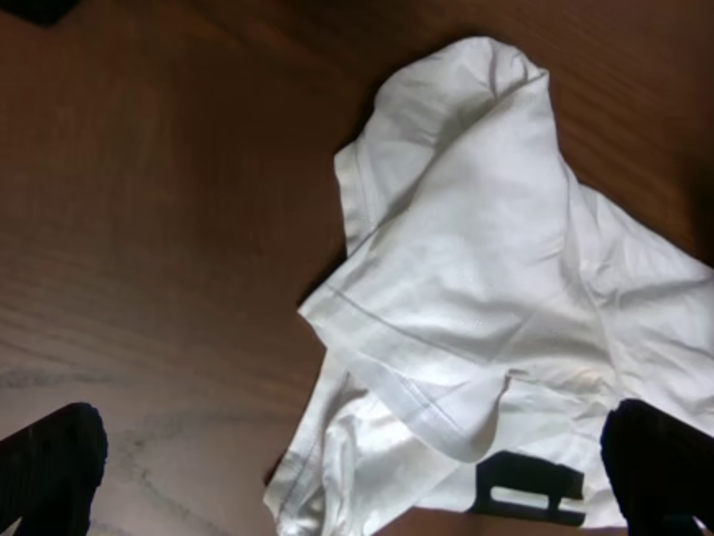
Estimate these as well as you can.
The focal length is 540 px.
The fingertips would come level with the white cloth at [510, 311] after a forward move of 0.194 m.
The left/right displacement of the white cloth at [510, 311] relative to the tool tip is 0.091 m right.
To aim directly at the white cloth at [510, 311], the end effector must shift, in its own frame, down.
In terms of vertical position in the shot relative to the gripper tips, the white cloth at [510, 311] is further up.
